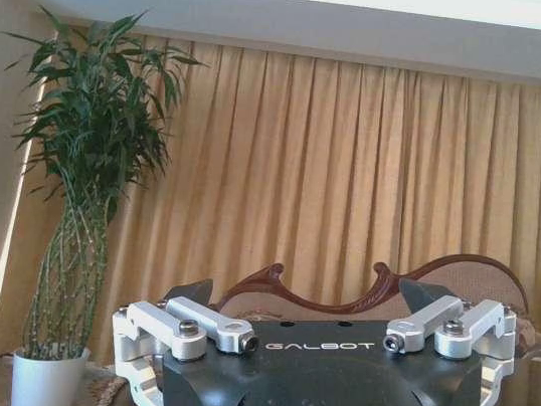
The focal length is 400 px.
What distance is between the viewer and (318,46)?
2.499 meters

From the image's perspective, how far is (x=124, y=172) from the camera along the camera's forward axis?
193.3 centimetres

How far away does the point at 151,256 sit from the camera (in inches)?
103.02

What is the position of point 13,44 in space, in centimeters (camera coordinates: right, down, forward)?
(-153.3, -94.7, 239.1)

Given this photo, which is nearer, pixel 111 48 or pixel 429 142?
pixel 111 48

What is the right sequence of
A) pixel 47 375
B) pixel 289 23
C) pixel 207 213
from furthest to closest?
1. pixel 207 213
2. pixel 289 23
3. pixel 47 375

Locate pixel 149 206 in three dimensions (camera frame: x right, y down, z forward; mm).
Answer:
(-805, 22, 2670)

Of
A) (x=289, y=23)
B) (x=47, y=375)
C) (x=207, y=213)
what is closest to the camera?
(x=47, y=375)

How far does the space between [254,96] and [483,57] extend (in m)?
1.458

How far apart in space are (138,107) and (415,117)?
180.6cm

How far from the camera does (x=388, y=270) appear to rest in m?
2.089

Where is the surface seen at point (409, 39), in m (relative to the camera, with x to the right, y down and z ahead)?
(0.805, -0.946, 2.232)

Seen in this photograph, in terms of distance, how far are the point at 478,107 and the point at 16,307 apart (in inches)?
132.95

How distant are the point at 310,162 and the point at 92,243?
1.416 meters

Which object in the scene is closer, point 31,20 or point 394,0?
point 394,0

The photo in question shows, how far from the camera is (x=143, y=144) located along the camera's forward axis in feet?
6.815

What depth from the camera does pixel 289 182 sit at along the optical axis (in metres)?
2.657

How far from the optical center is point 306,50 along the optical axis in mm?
2652

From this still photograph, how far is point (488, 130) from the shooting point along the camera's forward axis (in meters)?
2.679

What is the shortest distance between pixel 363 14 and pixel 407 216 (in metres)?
1.301

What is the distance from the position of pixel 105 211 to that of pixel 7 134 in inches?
37.39

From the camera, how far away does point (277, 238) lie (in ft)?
8.604
